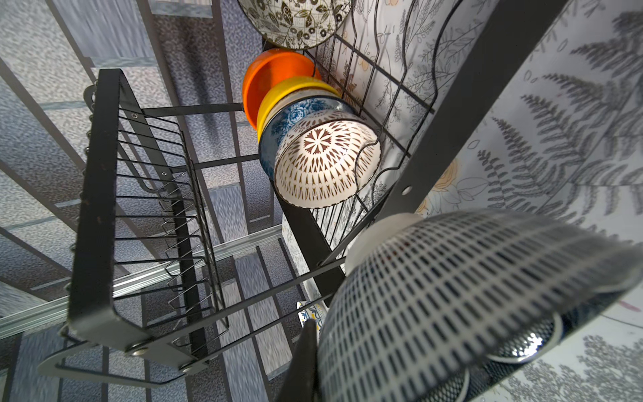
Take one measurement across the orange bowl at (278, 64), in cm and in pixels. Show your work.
Physical span ≈ 9.2 cm
Edge pixels: (243, 103), (303, 55)
Span in the image = √((303 − 243)² + (103 − 55)²) = 77 px
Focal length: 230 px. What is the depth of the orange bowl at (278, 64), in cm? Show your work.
Distance from the camera = focal length × physical span / span in the image = 230 × 9.2 / 77 = 27.5 cm
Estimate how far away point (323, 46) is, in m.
0.288
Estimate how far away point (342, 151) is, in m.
0.274
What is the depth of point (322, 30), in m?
0.240
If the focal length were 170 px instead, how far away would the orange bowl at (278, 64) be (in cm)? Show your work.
Distance from the camera = focal length × physical span / span in the image = 170 × 9.2 / 77 = 20.3 cm
